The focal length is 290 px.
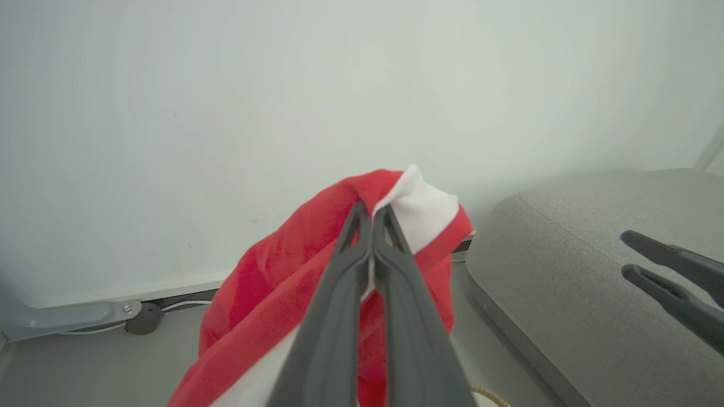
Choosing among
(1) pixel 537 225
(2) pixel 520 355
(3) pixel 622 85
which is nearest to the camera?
(1) pixel 537 225

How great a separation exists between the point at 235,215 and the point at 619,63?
90.3 cm

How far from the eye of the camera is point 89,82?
0.975 ft

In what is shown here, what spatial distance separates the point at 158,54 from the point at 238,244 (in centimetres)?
30.6

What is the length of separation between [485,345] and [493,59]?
55.1 cm

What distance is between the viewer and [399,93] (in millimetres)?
469

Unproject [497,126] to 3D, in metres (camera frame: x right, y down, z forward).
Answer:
(0.291, -0.165, 0.613)

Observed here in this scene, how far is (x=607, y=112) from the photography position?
0.733 meters

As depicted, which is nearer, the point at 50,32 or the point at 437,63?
the point at 50,32

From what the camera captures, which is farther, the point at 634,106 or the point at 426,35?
the point at 634,106

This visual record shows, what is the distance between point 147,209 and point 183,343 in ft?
0.751

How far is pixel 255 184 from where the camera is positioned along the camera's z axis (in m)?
0.456

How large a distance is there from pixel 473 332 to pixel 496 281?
5.30 inches

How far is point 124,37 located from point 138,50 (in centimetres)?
1.7

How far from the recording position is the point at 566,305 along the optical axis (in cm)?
44.1

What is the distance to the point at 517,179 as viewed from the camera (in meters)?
0.747

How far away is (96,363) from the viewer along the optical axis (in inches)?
16.12

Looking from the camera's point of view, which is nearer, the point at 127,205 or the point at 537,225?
the point at 127,205

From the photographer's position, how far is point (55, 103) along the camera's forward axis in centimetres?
29.3

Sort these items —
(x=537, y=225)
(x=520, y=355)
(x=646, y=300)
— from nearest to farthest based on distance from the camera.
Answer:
(x=646, y=300) → (x=537, y=225) → (x=520, y=355)

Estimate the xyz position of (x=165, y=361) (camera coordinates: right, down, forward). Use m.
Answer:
(-0.303, 0.245, 0.438)

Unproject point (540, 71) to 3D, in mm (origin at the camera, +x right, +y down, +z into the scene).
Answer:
(361, -268, 567)

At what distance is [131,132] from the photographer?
0.342m
